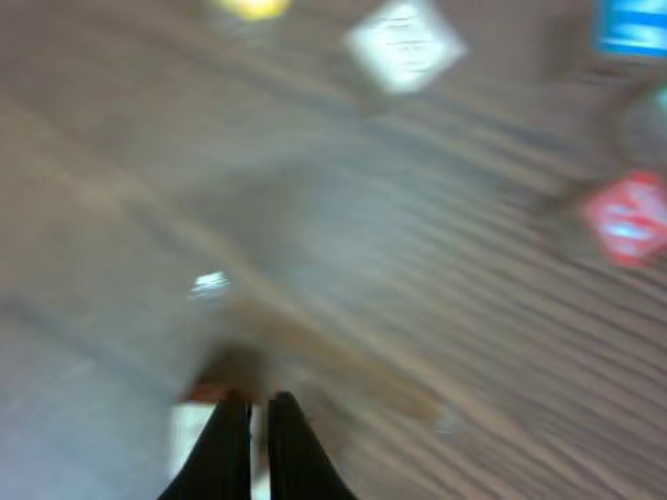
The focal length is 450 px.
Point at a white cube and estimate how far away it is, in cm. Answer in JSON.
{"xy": [405, 40], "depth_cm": 20.2}
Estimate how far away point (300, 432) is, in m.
0.073
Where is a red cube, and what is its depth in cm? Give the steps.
Position in the image: (632, 220)
Opposite edges: (614, 183), (655, 253)
Apparent size = sqrt((655 - 614)^2 + (253 - 183)^2) = 81 px
True size: about 3.4 cm
Depth = focal length * true size / apparent size = 450 * 3.4 / 81 = 18.9 cm
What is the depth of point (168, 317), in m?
0.206
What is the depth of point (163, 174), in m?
0.204
